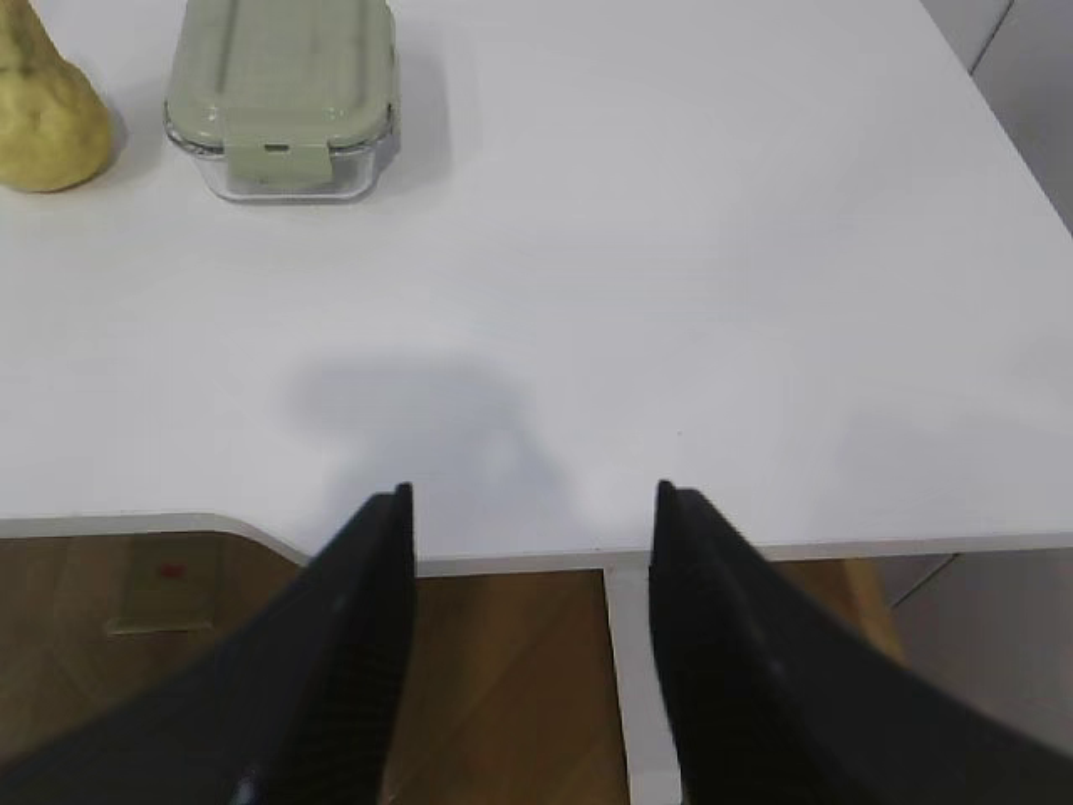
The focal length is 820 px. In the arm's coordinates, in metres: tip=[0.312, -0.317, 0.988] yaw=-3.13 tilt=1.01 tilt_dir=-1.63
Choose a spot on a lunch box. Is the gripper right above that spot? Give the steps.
Lunch box: at (282, 93)
Going straight down, the gripper lands at: (460, 755)
Error right in the picture ≈ -0.095 m
Error up in the picture ≈ 0.277 m
Picture right, in the arm's axes = (cos(yaw), sin(yaw)) = (cos(-3.13), sin(-3.13)) = (-1.000, -0.012)
Picture up, in the arm's axes = (-sin(yaw), cos(yaw)) = (0.012, -1.000)
Move = error right × picture right + error up × picture up = -0.095 × (-1.000, -0.012) + 0.277 × (0.012, -1.000) = (0.098, -0.276) m
New position = tip + move = (0.312, -0.317) + (0.098, -0.276) = (0.410, -0.593) m
Length of the move = √(0.098² + (-0.276)²) = 0.293 m
Lined up (within 0.02 m)? 0.293 ≥ 0.02, so no
